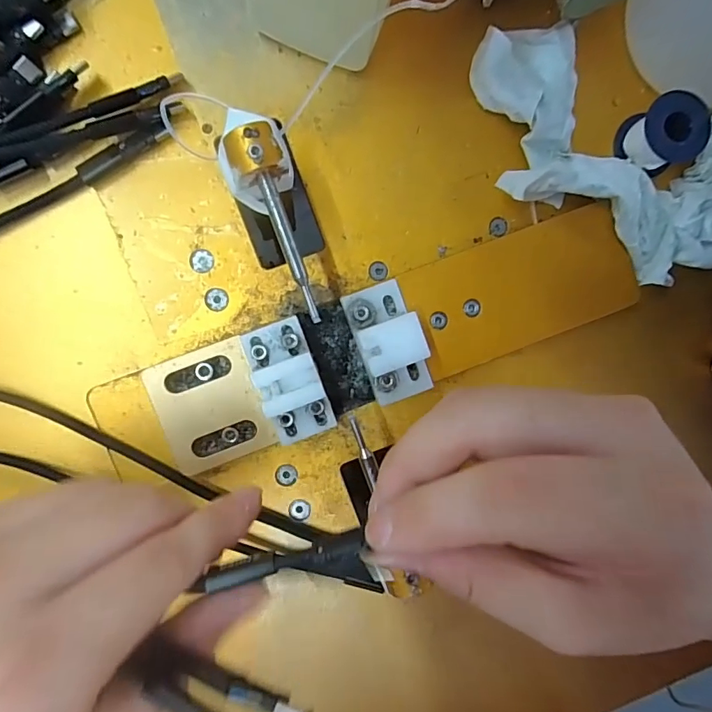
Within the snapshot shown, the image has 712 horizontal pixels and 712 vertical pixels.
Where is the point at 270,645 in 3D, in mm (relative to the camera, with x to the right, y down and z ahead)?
(-40, 135, 220)

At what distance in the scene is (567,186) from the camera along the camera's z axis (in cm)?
20.3

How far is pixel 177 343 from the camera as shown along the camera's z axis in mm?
208

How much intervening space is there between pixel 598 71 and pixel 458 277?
118 mm

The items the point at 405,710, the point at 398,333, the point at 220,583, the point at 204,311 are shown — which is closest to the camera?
the point at 220,583

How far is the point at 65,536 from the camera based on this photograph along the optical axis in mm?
117

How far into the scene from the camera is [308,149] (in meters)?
0.209

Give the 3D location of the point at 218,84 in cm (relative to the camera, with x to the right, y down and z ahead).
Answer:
(-5.9, -11.7, 20.3)

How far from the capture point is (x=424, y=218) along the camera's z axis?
8.53 inches

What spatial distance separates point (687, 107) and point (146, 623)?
27.3 cm

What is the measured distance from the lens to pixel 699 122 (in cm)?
20.3

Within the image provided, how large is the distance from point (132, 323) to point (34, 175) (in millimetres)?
72

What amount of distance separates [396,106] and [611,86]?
0.103 m

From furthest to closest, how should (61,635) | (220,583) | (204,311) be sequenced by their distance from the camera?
(204,311) → (220,583) → (61,635)

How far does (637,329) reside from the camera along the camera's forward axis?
0.754 ft

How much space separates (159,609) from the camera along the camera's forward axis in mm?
119

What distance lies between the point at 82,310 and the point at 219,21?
0.137 metres

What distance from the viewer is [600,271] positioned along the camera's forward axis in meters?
0.216

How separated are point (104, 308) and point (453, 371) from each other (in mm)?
154

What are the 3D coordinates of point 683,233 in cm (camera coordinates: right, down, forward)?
(15.1, -5.7, 21.8)

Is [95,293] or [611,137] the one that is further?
[611,137]

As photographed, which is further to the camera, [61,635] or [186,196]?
[186,196]

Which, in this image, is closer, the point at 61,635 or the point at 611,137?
the point at 61,635
